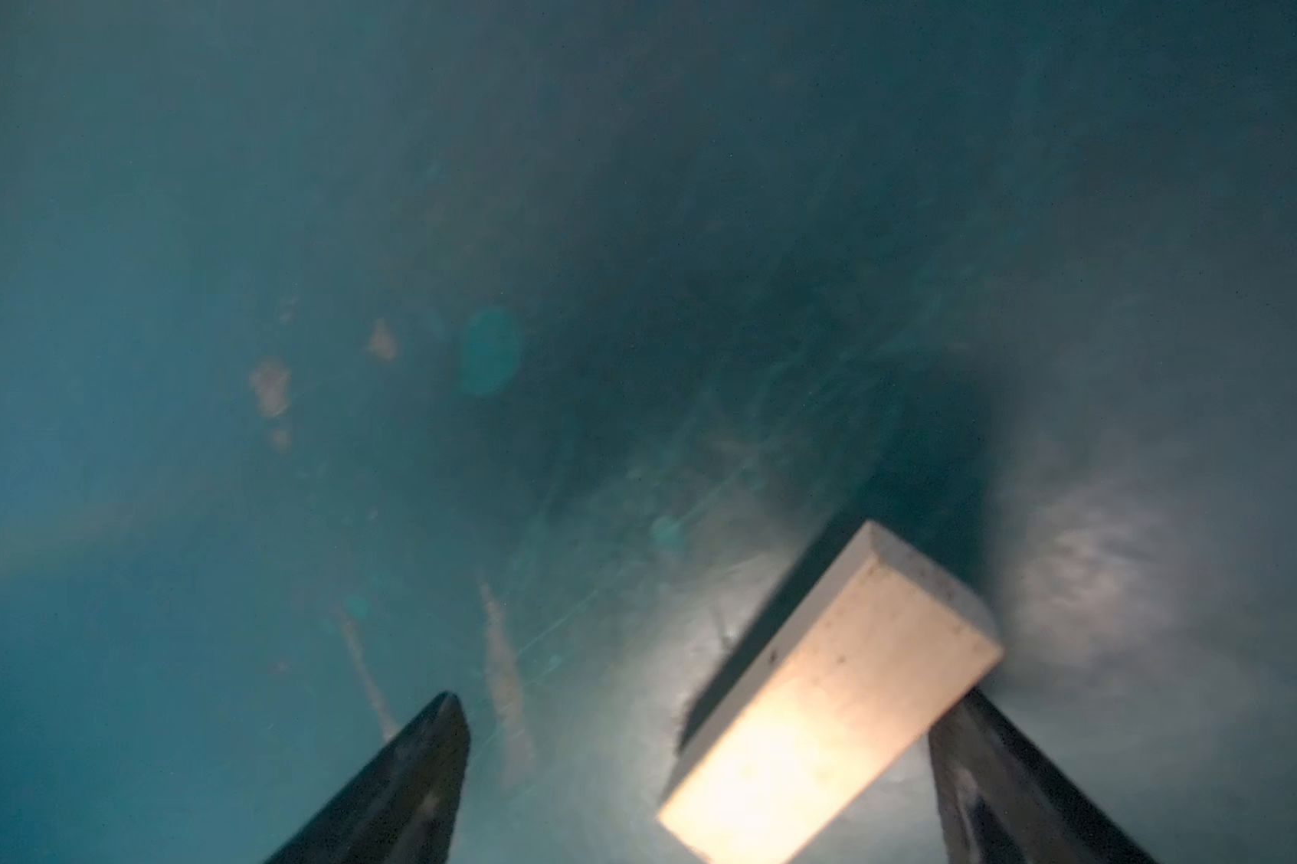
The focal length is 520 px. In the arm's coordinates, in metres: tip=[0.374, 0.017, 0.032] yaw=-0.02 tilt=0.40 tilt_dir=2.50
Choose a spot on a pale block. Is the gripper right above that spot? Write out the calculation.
Pale block: pixel (883, 646)
Where the gripper would land: (700, 644)
Offset right in the image ~ 0.035 m
Offset up in the image ~ 0.019 m
Image right, in the arm's axes = (cos(yaw), sin(yaw)) = (cos(-0.02), sin(-0.02)) = (1.000, -0.020)
Image up, in the arm's axes = (-sin(yaw), cos(yaw)) = (0.020, 1.000)
Move = offset right * image right + offset up * image up = 0.035 * (1.000, -0.020) + 0.019 * (0.020, 1.000) = (0.035, 0.018) m
Target = tip + move = (0.374, 0.017) + (0.035, 0.018) = (0.409, 0.035) m
Length of the move = sqrt(0.035**2 + 0.018**2) = 0.039 m
Lined up (within 0.02 m)? 0.039 >= 0.02, so no
